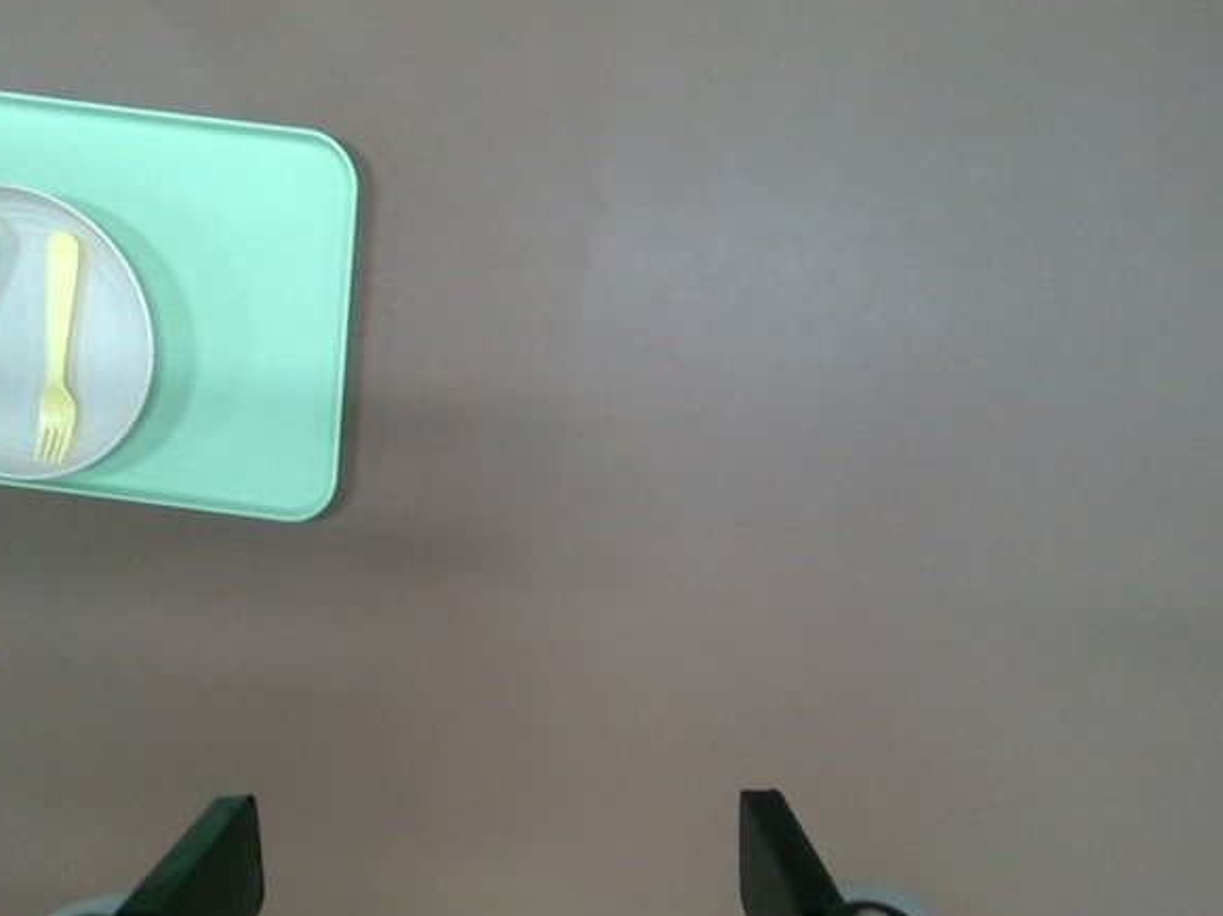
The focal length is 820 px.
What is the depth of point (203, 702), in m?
0.629
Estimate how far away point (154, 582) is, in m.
0.610
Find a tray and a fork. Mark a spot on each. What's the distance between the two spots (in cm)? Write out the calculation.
Tray: at (228, 215), depth ≈ 55.1 cm
Fork: at (66, 251), depth ≈ 55.2 cm
Offset in the image plane ≈ 11.5 cm
Depth offset = 55.2 - 55.1 = 0.1 cm
Total distance = √(offset in the image plane² + depth offset²) = √(11.5² + 0.1²) = 11.5 cm
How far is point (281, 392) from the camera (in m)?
0.574
